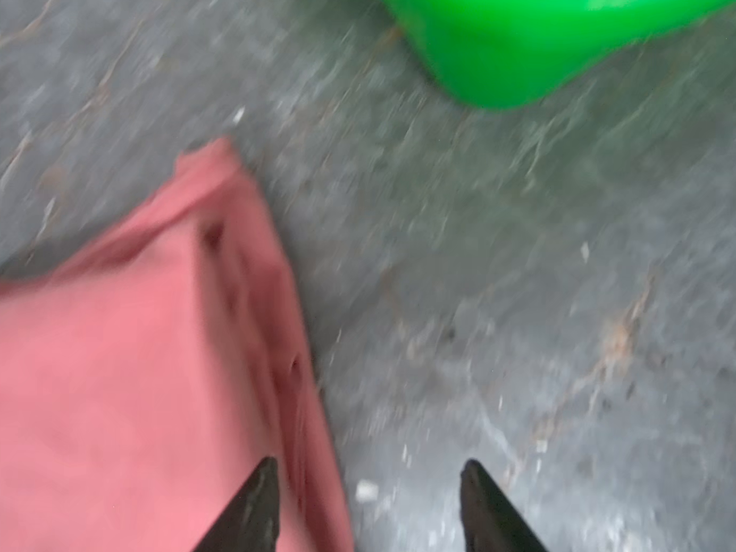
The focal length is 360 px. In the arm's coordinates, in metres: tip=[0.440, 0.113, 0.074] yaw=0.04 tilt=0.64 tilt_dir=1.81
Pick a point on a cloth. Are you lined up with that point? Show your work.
Cloth: pixel (89, 397)
Where the gripper would land, going straight down: (388, 418)
Error right in the image ≈ -0.104 m
Error up in the image ≈ 0.014 m
Image right, in the arm's axes = (cos(yaw), sin(yaw)) = (cos(0.04), sin(0.04)) = (0.999, 0.040)
Image up, in the arm's axes = (-sin(yaw), cos(yaw)) = (-0.040, 0.999)
Move = error right × image right + error up × image up = -0.104 × (0.999, 0.040) + 0.014 × (-0.040, 0.999) = (-0.104, 0.010) m
Target = tip + move = (0.440, 0.113) + (-0.104, 0.010) = (0.336, 0.123) m
Length of the move = √((-0.104)² + 0.010²) = 0.104 m
Lined up (within 0.02 m)? 0.104 ≥ 0.02, so no
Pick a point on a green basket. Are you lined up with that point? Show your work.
Green basket: pixel (507, 23)
Where the gripper would land, going straight down: (388, 418)
Error right in the image ≈ 0.035 m
Error up in the image ≈ 0.094 m
Image right, in the arm's axes = (cos(yaw), sin(yaw)) = (cos(0.04), sin(0.04)) = (0.999, 0.040)
Image up, in the arm's axes = (-sin(yaw), cos(yaw)) = (-0.040, 0.999)
Move = error right × image right + error up × image up = 0.035 × (0.999, 0.040) + 0.094 × (-0.040, 0.999) = (0.031, 0.095) m
Target = tip + move = (0.440, 0.113) + (0.031, 0.095) = (0.471, 0.208) m
Length of the move = √(0.031² + 0.095²) = 0.100 m
Lined up (within 0.02 m)? 0.100 ≥ 0.02, so no
